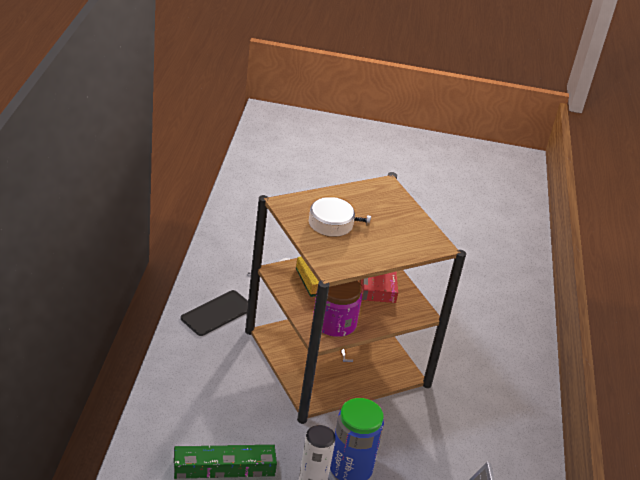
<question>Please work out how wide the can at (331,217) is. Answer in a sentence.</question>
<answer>I'd estimate 0.08 m.</answer>
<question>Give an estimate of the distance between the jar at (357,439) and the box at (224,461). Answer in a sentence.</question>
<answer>That's roughly 0.25 m.</answer>
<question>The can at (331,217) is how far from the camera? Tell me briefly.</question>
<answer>Approximately 1.94 m.</answer>
